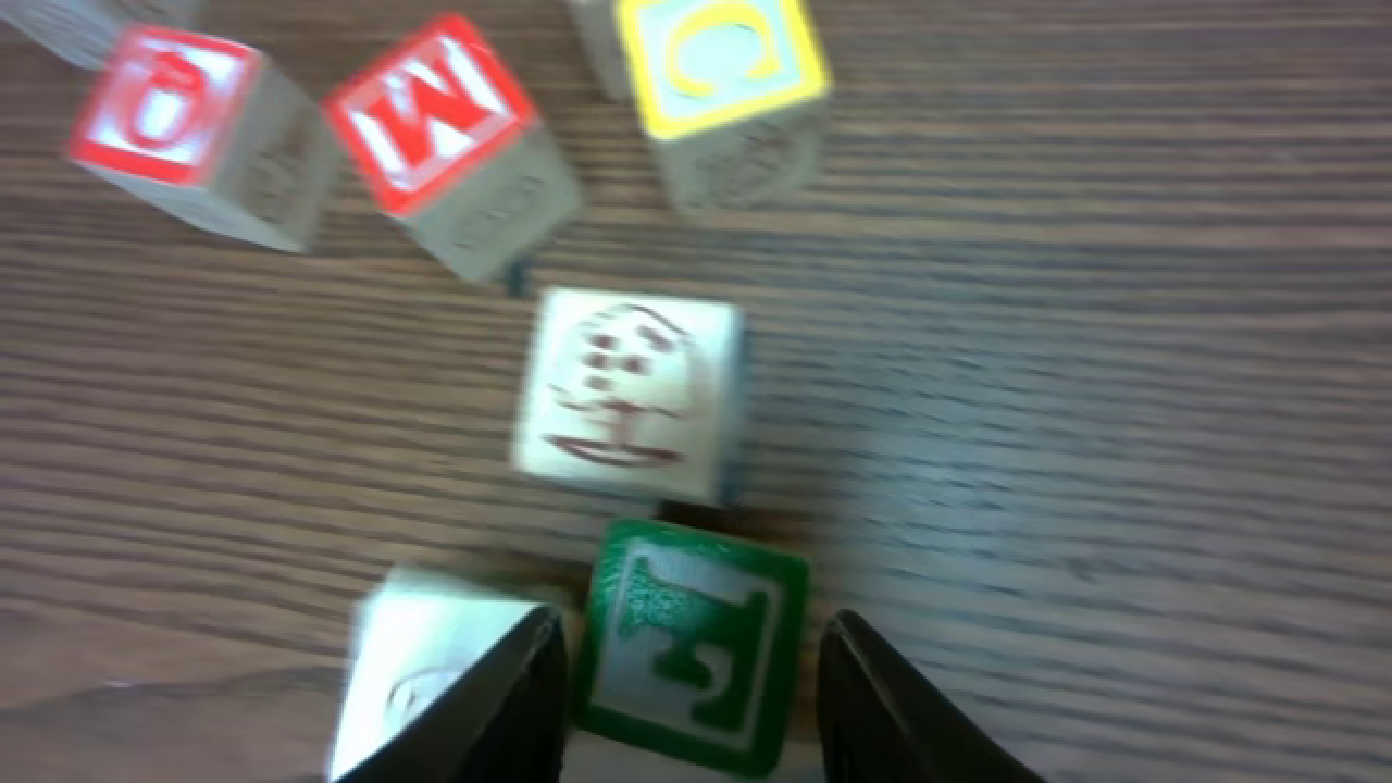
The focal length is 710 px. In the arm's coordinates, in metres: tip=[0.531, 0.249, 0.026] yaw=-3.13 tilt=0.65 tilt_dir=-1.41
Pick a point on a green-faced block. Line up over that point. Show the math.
Green-faced block: at (699, 594)
Where the gripper would land: (689, 645)
Gap right in the picture ≈ 0.001 m
Gap up in the picture ≈ 0.006 m
Picture right, in the arm's axes = (cos(yaw), sin(yaw)) = (cos(-3.13), sin(-3.13)) = (-1.000, -0.012)
Picture up, in the arm's axes = (-sin(yaw), cos(yaw)) = (0.012, -1.000)
Move = gap right · picture right + gap up · picture up = 0.001 · (-1.000, -0.012) + 0.006 · (0.012, -1.000) = (-0.001, -0.006) m
Target = tip + move = (0.531, 0.249) + (-0.001, -0.006) = (0.530, 0.243) m
Distance to move = √((-0.001)² + (-0.006)²) = 0.006 m
Lined up before the move (within 0.02 m)? 0.006 < 0.02, so yes
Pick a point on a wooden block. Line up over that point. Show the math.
Wooden block: at (201, 131)
Where the gripper would land: (689, 645)
Gap right in the picture ≈ -0.090 m
Gap up in the picture ≈ 0.085 m
Picture right, in the arm's axes = (cos(yaw), sin(yaw)) = (cos(-3.13), sin(-3.13)) = (-1.000, -0.012)
Picture up, in the arm's axes = (-sin(yaw), cos(yaw)) = (0.012, -1.000)
Move = gap right · picture right + gap up · picture up = -0.090 · (-1.000, -0.012) + 0.085 · (0.012, -1.000) = (0.091, -0.084) m
Target = tip + move = (0.531, 0.249) + (0.091, -0.084) = (0.622, 0.165) m
Distance to move = √(0.091² + (-0.084)²) = 0.124 m
Lined up before the move (within 0.02 m)? 0.124 ≥ 0.02, so no
